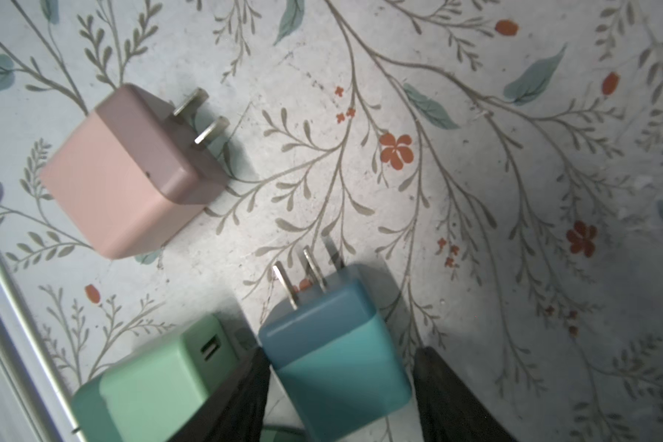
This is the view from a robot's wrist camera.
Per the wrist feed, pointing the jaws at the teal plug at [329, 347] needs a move up.
